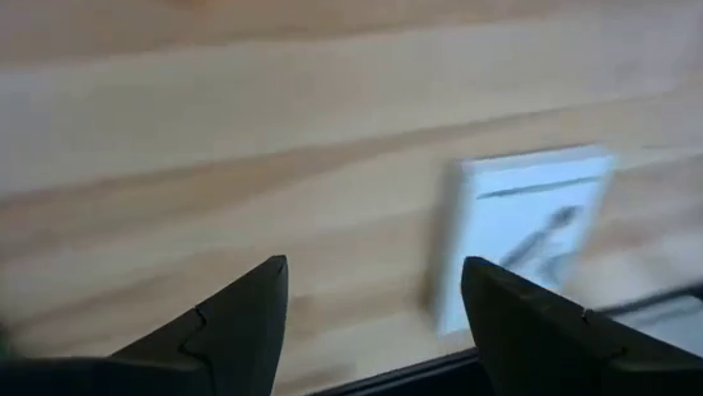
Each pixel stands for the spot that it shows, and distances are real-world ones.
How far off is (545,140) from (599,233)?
109 mm

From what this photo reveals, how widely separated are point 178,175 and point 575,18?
0.592 ft

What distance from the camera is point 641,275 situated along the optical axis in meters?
0.339

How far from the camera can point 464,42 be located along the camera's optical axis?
170 millimetres

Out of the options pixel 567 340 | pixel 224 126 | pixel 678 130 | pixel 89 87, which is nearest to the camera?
pixel 567 340

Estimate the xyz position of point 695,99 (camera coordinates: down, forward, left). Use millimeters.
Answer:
(-56, 239, -196)

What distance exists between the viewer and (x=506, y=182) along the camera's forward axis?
0.667 ft

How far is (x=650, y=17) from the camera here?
0.638 feet

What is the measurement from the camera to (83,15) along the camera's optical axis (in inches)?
4.84

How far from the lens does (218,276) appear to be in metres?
0.197

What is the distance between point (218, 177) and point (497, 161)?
0.130 metres

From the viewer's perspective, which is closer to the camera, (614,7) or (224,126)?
(224,126)

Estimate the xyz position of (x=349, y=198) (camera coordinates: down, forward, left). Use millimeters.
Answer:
(0, 196, 1)

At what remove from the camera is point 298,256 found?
0.676 ft

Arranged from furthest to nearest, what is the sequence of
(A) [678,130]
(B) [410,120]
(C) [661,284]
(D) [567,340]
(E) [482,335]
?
(C) [661,284]
(A) [678,130]
(B) [410,120]
(E) [482,335]
(D) [567,340]

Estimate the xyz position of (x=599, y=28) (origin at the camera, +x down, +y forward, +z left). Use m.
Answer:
(-0.076, 0.189, -0.112)

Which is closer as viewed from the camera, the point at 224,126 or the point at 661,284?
the point at 224,126

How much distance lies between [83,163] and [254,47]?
0.075 m

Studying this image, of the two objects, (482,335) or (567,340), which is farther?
(482,335)

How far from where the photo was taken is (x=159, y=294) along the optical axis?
0.627ft

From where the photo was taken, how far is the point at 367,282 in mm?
233

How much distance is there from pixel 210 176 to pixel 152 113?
3.3cm
